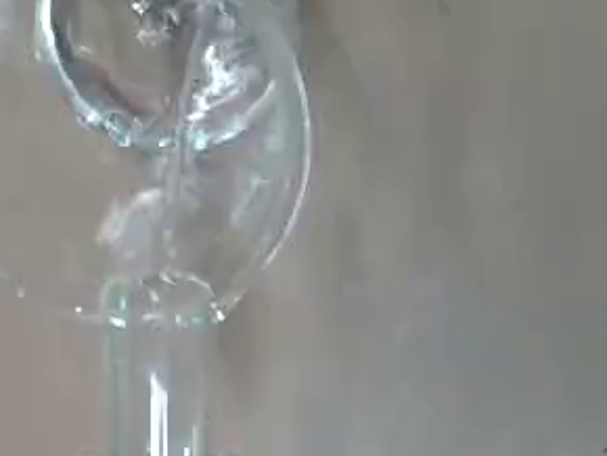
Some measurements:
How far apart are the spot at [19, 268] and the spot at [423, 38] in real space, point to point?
14.1 cm.
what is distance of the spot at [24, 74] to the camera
23.4 cm.
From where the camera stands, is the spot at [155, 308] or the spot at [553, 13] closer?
The spot at [155, 308].
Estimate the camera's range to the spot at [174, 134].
23.0 cm.
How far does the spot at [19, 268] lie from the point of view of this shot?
25.2 cm.
